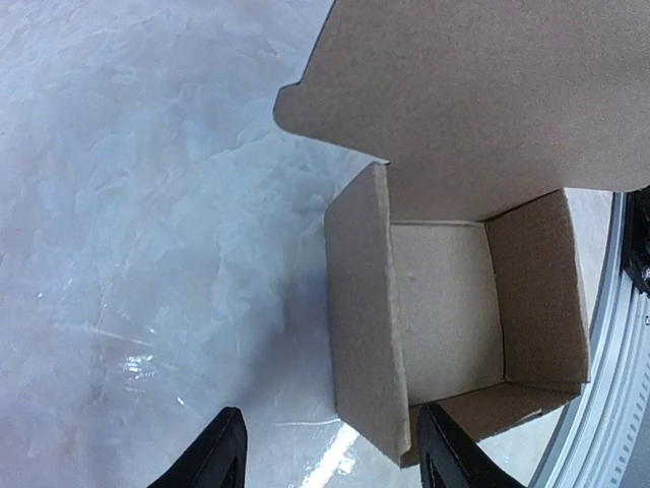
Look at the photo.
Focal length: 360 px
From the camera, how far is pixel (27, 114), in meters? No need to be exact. 0.14 m
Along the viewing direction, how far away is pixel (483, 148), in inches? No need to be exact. 5 in
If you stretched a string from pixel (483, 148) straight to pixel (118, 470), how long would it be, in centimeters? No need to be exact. 20 cm
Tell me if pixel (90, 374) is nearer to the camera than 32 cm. Yes
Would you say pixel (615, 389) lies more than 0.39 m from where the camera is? No
